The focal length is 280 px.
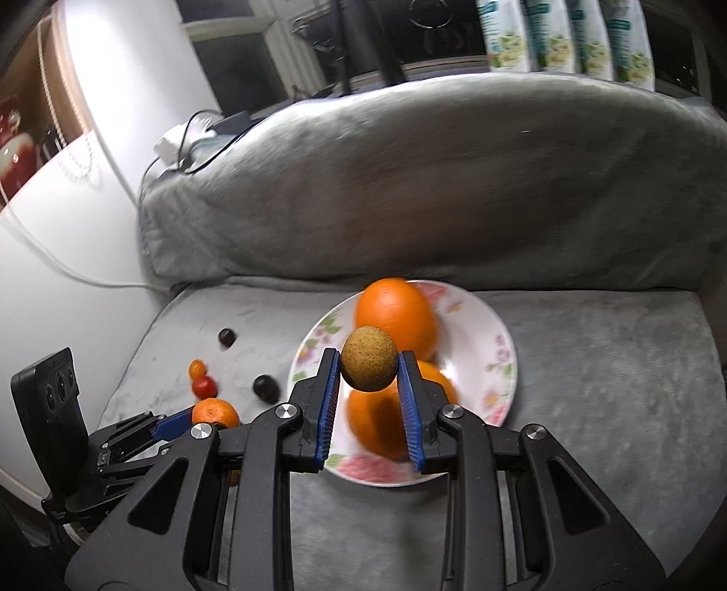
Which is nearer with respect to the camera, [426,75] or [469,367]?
[469,367]

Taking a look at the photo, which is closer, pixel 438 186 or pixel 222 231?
pixel 438 186

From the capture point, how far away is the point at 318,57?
2.500 feet

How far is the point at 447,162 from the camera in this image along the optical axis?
0.603 feet

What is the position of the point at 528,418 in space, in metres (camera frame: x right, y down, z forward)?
(0.121, 0.097, 0.165)

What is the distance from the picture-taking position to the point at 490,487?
0.048 m

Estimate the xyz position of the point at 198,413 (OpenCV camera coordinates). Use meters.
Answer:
(-0.121, 0.092, 0.162)

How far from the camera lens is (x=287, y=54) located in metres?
0.704

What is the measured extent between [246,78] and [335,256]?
0.870 meters

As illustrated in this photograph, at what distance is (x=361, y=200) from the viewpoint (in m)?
0.224

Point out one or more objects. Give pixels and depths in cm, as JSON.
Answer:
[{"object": "small brownish round fruit", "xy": [368, 358], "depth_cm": 11.2}]

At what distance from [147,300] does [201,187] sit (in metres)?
0.313

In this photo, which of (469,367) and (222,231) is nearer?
(469,367)

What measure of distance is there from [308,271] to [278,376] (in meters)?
0.128

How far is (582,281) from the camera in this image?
211 millimetres

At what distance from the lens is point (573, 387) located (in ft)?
0.538

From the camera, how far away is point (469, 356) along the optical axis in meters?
0.207

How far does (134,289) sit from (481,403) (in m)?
0.569
